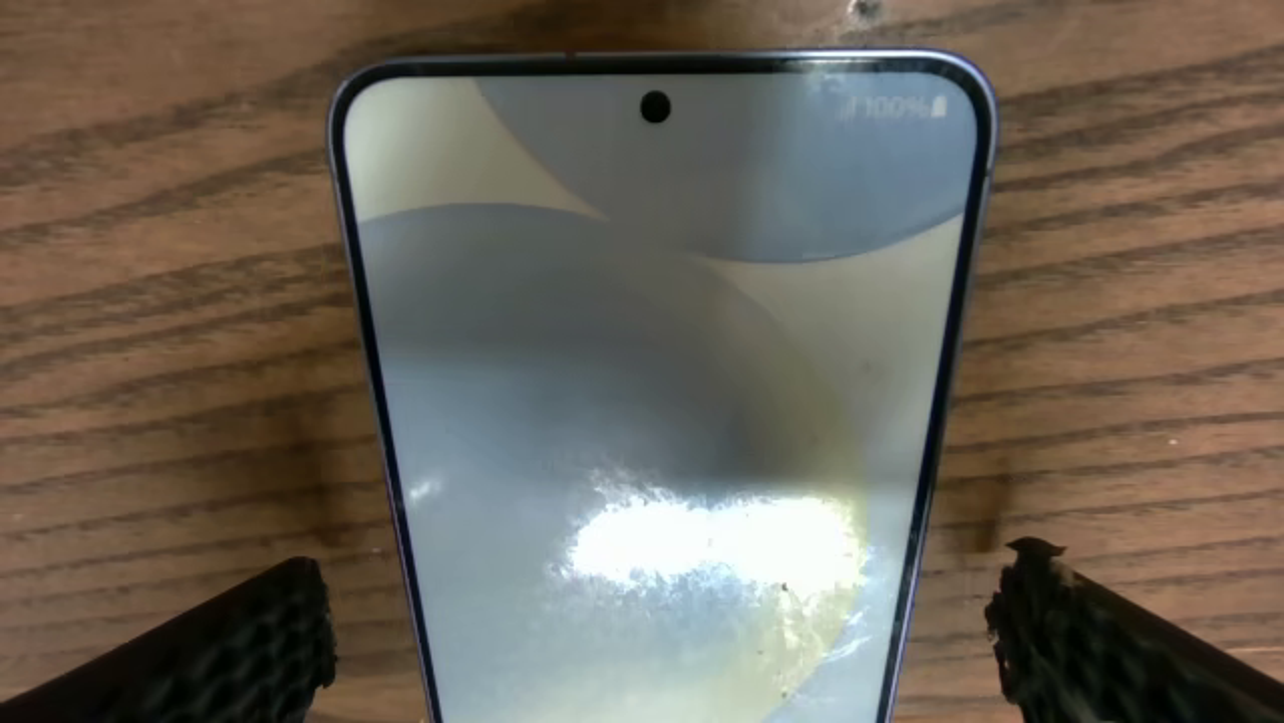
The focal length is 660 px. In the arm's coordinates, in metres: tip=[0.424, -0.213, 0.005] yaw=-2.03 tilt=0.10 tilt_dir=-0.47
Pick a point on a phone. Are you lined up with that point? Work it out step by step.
Phone: pixel (663, 231)
Going straight down, the gripper lands at: (637, 589)
Offset right in the image ≈ 0.003 m
Offset up in the image ≈ 0.053 m
Image right, in the arm's axes = (cos(yaw), sin(yaw)) = (cos(-2.03), sin(-2.03)) = (-0.443, -0.896)
Image up, in the arm's axes = (-sin(yaw), cos(yaw)) = (0.896, -0.443)
Move = offset right × image right + offset up × image up = 0.003 × (-0.443, -0.896) + 0.053 × (0.896, -0.443) = (0.046, -0.026) m
Goal = tip + move = (0.424, -0.213) + (0.046, -0.026) = (0.470, -0.239) m
Length of the move = √(0.046² + (-0.026)²) = 0.053 m
Lined up (within 0.02 m)? 0.053 ≥ 0.02, so no
